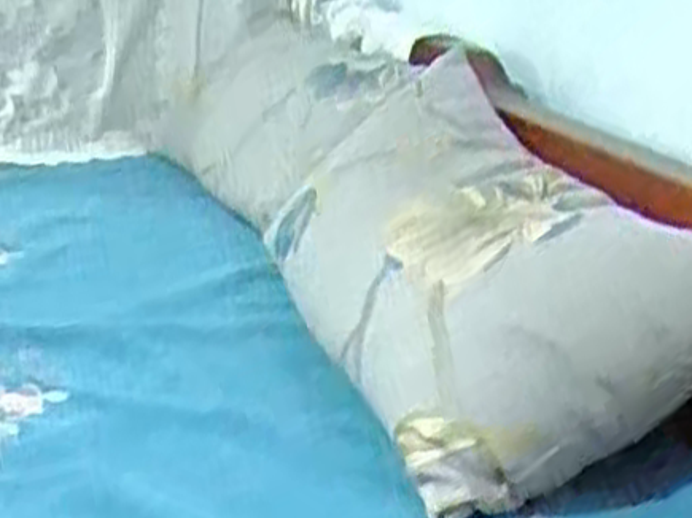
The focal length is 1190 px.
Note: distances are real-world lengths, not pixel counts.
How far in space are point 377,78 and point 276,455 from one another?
63.6 cm

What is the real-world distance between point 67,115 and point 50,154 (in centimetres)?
9.0

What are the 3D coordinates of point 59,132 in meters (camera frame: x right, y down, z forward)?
(-0.422, -0.187, 1.747)

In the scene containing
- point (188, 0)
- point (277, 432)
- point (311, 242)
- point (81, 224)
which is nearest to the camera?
point (277, 432)

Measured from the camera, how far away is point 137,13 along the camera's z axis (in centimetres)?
162.7

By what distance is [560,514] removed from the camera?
861 millimetres

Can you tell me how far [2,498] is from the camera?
83.0cm

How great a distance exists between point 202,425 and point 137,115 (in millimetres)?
990

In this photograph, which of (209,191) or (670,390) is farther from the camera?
(209,191)

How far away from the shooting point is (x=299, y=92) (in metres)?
1.468

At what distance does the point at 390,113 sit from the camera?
1.286 m

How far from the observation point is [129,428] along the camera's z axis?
909 millimetres

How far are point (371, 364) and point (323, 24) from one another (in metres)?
0.955

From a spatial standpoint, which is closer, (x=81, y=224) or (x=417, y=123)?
(x=417, y=123)

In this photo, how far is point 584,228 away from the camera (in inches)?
36.62

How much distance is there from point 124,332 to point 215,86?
1.968ft

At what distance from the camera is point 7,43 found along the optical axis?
5.434 ft

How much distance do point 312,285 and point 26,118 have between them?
69.7 centimetres

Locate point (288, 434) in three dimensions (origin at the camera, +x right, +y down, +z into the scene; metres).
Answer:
(-0.047, 0.144, 0.974)

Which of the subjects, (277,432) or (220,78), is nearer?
(277,432)

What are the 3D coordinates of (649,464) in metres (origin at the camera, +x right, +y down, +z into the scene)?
(0.227, 0.154, 0.897)

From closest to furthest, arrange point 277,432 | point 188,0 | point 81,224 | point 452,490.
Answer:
point 452,490 → point 277,432 → point 81,224 → point 188,0

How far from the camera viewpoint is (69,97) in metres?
1.678
